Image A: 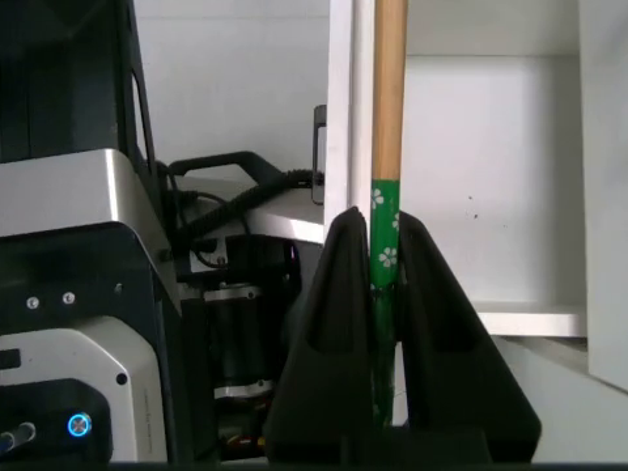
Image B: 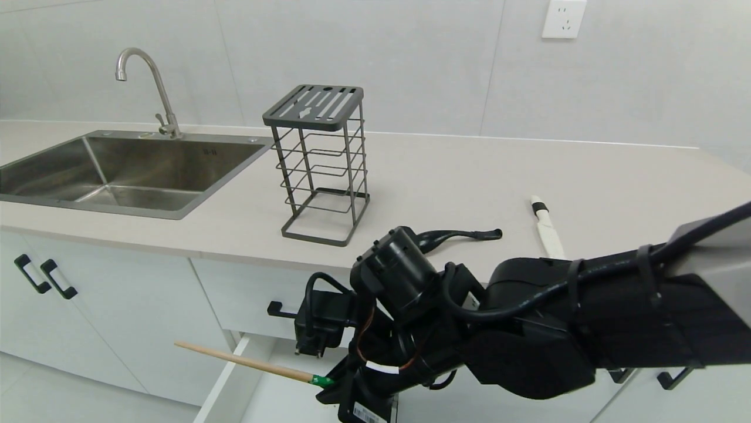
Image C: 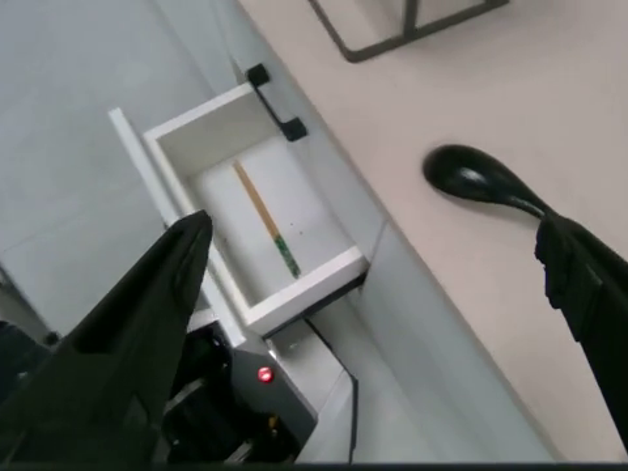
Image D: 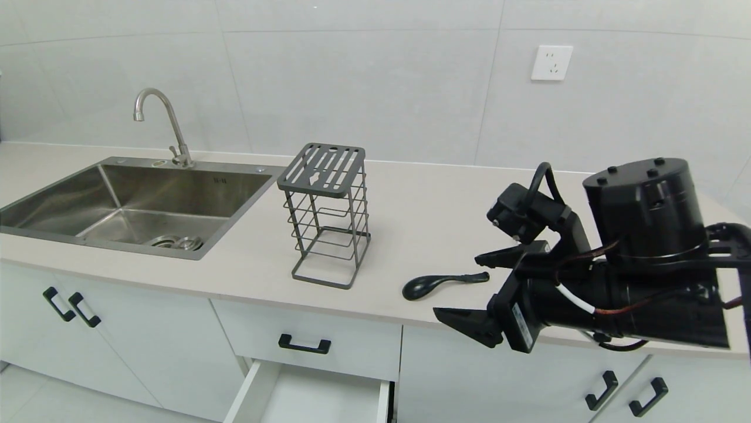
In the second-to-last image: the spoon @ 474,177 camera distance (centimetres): 26.7
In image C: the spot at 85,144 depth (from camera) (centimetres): 127.3
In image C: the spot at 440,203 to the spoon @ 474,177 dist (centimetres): 3.0
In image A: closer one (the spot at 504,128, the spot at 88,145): spot at 88,145
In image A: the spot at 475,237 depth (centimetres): 46.3
